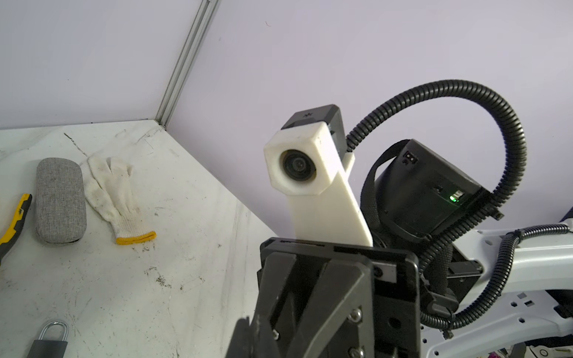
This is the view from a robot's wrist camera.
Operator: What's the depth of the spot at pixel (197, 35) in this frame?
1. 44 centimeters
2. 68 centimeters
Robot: 2.
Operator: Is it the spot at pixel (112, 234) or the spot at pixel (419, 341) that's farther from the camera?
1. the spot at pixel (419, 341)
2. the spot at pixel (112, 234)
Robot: 2.
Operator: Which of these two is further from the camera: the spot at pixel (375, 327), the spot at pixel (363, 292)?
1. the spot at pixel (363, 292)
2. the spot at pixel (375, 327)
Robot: 2.
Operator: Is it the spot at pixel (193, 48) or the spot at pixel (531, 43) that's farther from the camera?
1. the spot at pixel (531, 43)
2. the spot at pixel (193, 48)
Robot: 2.
